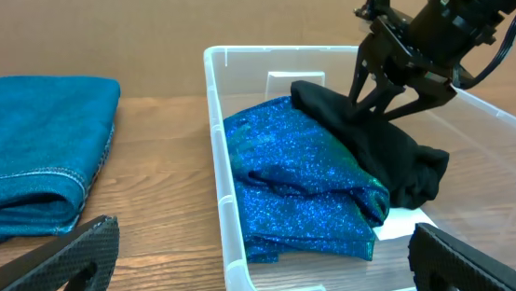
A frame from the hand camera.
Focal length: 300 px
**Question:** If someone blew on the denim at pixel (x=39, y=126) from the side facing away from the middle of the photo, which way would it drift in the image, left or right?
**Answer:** right

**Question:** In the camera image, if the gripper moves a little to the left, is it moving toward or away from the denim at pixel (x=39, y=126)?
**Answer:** toward

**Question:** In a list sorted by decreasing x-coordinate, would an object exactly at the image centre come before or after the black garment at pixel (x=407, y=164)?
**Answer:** after

